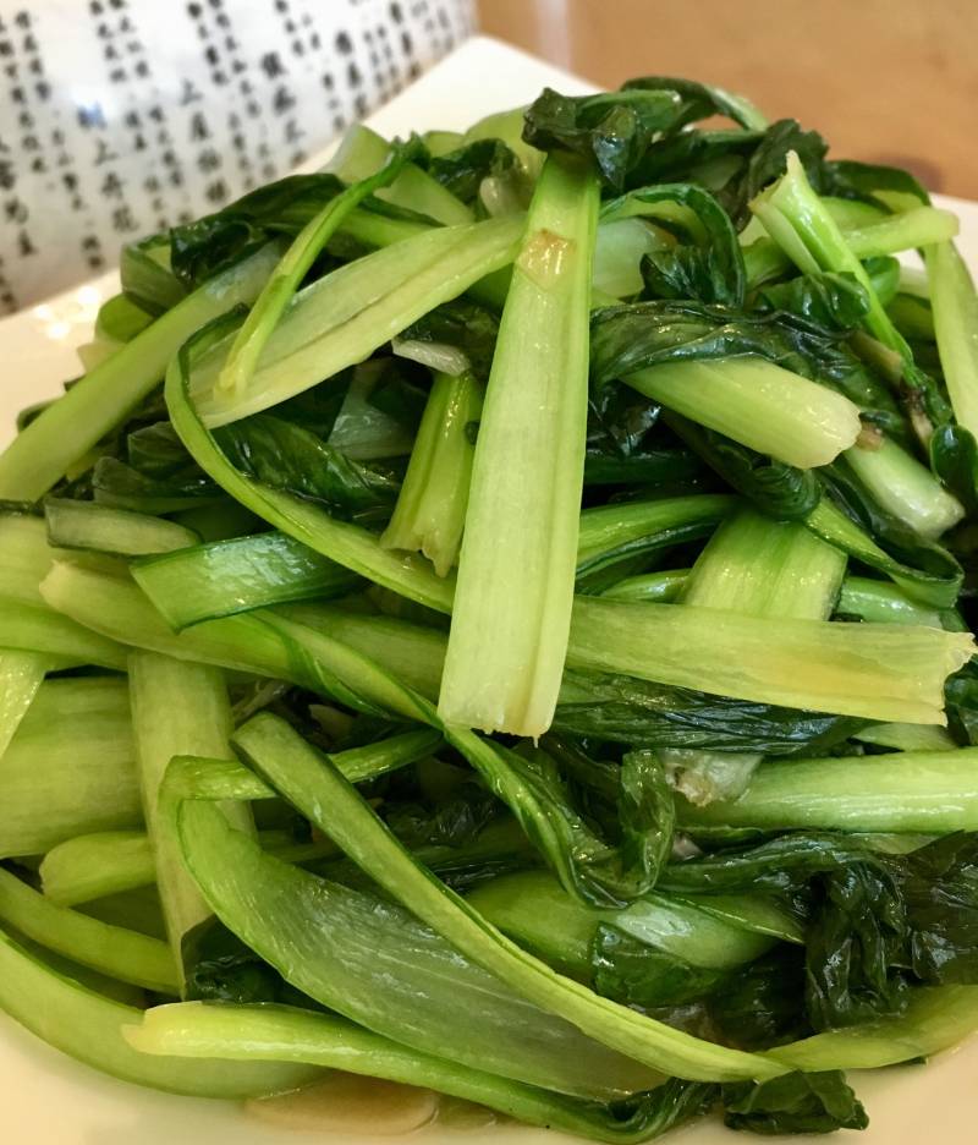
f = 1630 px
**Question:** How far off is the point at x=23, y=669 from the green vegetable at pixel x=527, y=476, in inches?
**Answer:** About 3.9 inches.

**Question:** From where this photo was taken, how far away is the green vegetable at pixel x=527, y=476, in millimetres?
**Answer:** About 260 millimetres.

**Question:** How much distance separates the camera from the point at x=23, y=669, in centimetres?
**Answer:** About 28.8 centimetres.

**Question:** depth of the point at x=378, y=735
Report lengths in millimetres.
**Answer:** About 275 millimetres.

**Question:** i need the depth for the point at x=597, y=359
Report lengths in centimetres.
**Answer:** About 27.6 centimetres.

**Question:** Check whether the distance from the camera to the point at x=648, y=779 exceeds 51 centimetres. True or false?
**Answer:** False.

